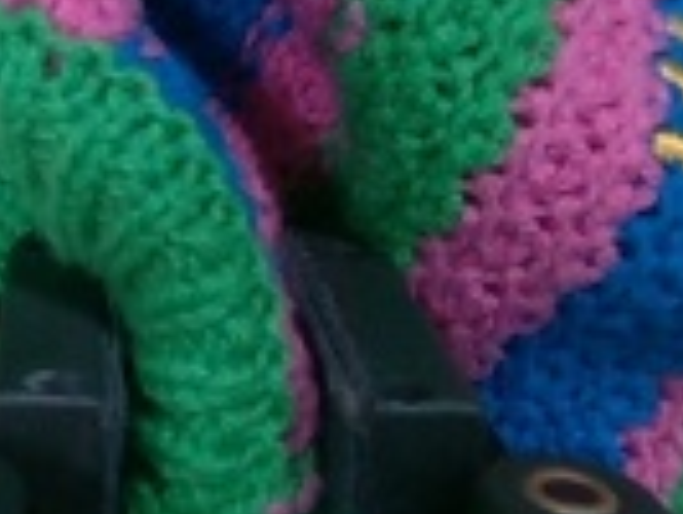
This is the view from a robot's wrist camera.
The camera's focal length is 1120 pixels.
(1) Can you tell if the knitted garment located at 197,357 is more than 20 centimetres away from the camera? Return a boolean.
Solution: False
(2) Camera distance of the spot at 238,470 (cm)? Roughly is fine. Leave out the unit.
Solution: 7
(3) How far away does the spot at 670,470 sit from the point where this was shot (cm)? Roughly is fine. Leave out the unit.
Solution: 9
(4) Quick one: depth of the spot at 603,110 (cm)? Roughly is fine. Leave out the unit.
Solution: 8
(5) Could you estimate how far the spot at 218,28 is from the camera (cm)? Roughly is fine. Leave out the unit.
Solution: 9
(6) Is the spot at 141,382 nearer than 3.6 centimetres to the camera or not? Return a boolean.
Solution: False
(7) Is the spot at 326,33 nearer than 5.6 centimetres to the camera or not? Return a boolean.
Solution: False
